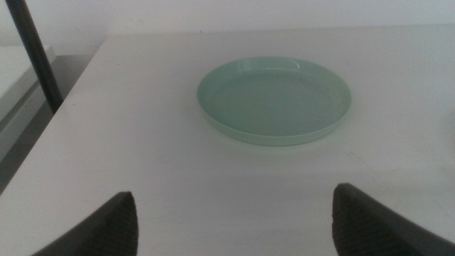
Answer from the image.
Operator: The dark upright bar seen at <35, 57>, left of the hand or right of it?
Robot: Confirmed: left.
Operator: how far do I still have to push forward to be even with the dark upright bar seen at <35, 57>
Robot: Approximately 28.6 centimetres.
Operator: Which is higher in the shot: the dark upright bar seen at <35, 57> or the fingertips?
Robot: The dark upright bar seen at <35, 57> is higher in the shot.
